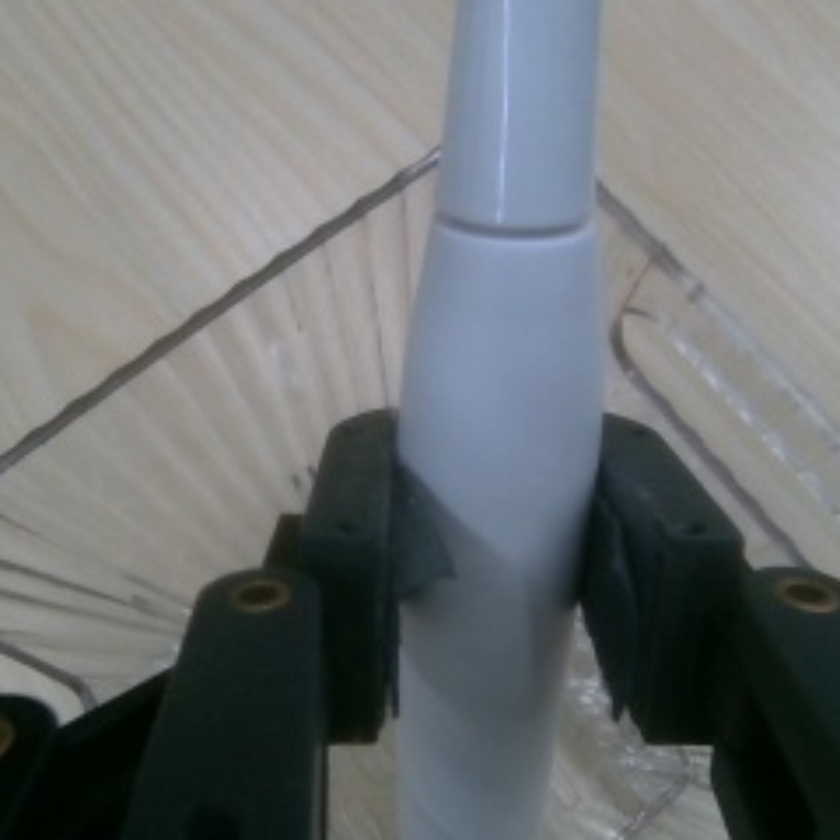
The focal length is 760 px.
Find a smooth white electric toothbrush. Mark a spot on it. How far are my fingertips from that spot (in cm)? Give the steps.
Where the fingertips would meet: pixel (475, 464), depth ≈ 11.2 cm
Smooth white electric toothbrush: pixel (505, 460), depth ≈ 8.3 cm
Ahead = object depth - fingertip depth = 8.3 - 11.2 = -2.9 cm
Right of the fingertips ≈ 0.1 cm
Down from the fingertips ≈ -0.2 cm
Straight-line distance = √(ahead² + right² + down²) = √((-2.9)² + 0.1² + (-0.2)²) = 2.9 cm
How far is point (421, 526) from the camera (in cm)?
8.8
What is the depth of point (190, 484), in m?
0.198
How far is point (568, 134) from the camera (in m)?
0.075
